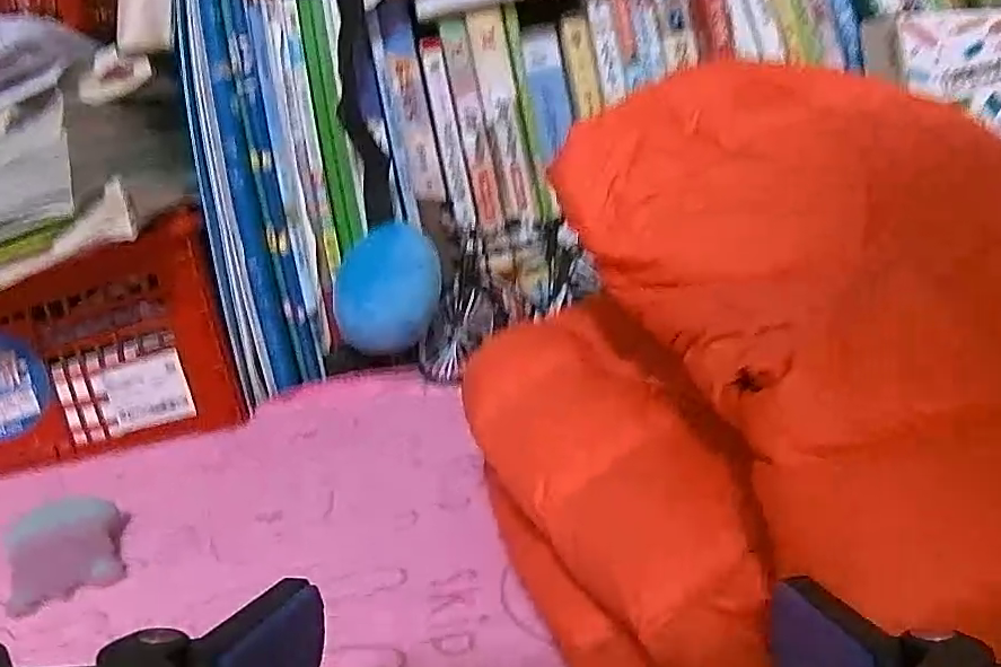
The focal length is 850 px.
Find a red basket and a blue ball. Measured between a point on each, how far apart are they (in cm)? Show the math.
Red basket: pixel (119, 330), depth ~ 48.2 cm
Blue ball: pixel (388, 283), depth ~ 48.1 cm
Difference in the image plane ~ 18.0 cm
Depth difference = 48.2 - 48.1 = 0.1 cm
Straight-line distance = sqrt(difference in the image plane**2 + depth difference**2) = sqrt(18.0**2 + 0.1**2) = 18.0 cm
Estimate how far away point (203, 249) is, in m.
0.483
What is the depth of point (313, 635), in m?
0.133
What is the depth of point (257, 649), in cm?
11.5
